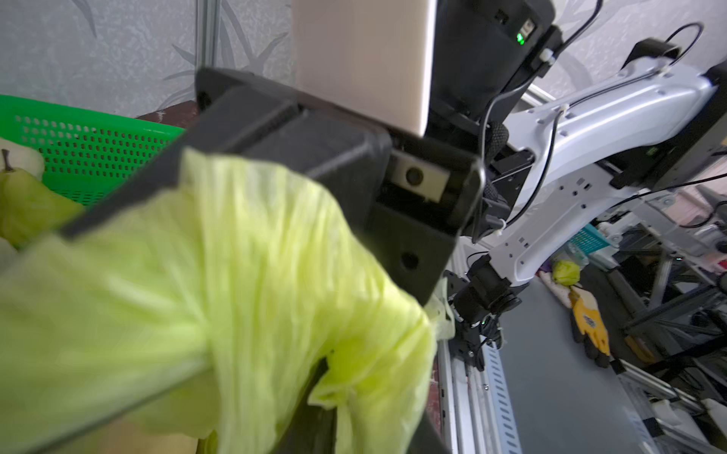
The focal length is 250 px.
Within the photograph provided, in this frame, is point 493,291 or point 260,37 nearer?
point 493,291

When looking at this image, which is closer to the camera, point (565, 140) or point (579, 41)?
point (565, 140)

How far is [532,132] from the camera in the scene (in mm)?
209

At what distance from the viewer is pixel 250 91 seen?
70 mm

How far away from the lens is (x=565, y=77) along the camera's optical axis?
54.8 centimetres

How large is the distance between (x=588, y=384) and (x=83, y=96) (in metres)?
1.13

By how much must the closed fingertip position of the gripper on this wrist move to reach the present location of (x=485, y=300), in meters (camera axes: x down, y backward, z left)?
(0.074, -0.357, -0.219)

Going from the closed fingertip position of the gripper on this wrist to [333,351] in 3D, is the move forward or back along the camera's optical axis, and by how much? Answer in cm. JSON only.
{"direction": "back", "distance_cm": 3.9}

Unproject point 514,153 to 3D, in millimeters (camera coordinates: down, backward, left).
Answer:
(-52, -197, -118)

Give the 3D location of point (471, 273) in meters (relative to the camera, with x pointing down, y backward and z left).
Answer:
(0.082, -0.467, -0.201)

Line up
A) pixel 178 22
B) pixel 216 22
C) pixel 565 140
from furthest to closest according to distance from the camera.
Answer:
1. pixel 216 22
2. pixel 178 22
3. pixel 565 140

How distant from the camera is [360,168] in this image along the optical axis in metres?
0.06

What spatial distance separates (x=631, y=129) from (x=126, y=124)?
0.59 meters

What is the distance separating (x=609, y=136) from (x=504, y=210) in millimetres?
123

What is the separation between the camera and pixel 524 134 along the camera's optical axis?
0.21m

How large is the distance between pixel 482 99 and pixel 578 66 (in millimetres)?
617

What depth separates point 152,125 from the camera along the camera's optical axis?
0.38m

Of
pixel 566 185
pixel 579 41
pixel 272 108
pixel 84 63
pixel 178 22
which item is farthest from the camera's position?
pixel 178 22

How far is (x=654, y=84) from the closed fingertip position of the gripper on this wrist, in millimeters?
326

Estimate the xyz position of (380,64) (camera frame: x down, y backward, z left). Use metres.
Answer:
(-0.046, -0.078, -0.006)

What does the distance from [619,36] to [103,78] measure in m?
0.98

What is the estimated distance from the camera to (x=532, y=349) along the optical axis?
0.56 meters

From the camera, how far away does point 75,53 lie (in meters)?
0.41

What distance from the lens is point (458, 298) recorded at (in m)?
0.51

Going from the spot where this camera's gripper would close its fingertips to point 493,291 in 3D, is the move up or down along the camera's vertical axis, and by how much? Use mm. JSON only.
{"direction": "down", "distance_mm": 54}

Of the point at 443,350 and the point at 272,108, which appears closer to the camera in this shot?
the point at 272,108

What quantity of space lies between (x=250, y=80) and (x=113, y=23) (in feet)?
2.00
